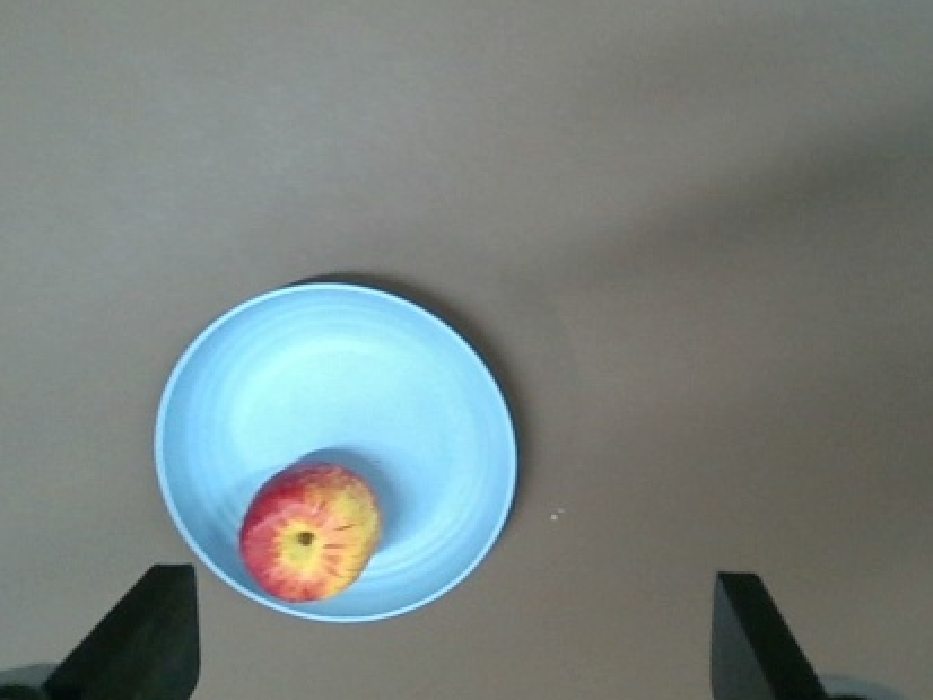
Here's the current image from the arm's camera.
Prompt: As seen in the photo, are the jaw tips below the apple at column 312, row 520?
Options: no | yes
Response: yes

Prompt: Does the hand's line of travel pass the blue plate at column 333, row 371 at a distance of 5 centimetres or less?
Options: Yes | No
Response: No

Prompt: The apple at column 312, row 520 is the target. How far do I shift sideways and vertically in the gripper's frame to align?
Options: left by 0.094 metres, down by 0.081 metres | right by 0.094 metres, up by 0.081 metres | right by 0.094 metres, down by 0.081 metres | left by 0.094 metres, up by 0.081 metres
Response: left by 0.094 metres, down by 0.081 metres

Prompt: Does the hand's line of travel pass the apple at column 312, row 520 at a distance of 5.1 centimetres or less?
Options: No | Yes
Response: No

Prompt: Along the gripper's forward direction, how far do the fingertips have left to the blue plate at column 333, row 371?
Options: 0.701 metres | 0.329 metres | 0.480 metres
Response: 0.329 metres

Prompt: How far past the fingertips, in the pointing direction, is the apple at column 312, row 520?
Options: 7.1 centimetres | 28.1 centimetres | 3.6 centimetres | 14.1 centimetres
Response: 28.1 centimetres

